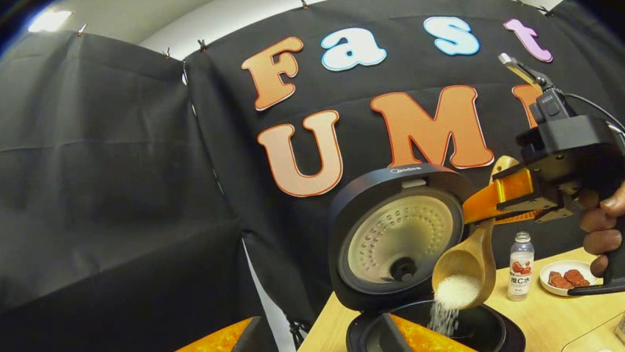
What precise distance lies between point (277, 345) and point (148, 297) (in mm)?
850

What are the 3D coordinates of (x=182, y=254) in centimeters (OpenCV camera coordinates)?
(-43.0, 27.5, 70.0)

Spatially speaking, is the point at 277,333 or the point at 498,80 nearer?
the point at 498,80

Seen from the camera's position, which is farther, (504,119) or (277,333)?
(277,333)

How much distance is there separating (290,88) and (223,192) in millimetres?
551

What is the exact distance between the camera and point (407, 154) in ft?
2.400

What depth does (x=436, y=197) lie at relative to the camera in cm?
28.8

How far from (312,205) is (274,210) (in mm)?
199

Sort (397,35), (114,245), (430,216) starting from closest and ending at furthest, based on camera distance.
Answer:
1. (430,216)
2. (114,245)
3. (397,35)

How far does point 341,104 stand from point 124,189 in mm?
752

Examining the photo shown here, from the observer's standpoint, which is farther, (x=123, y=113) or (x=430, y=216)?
(x=123, y=113)

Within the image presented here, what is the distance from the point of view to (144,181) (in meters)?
0.676

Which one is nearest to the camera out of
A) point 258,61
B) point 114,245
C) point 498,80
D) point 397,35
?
point 114,245

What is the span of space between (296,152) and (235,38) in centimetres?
72.5

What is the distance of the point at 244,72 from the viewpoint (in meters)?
0.961

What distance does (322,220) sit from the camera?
885 mm

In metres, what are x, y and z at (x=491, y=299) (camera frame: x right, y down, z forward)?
(0.476, 0.340, 0.451)

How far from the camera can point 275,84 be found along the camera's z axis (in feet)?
2.964

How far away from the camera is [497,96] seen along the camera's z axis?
1.992 feet

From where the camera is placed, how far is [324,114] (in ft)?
2.708

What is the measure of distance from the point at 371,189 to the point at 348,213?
0.042 meters

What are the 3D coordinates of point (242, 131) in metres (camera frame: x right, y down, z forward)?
(-0.288, -0.216, 1.004)

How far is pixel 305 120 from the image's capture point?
0.852 meters
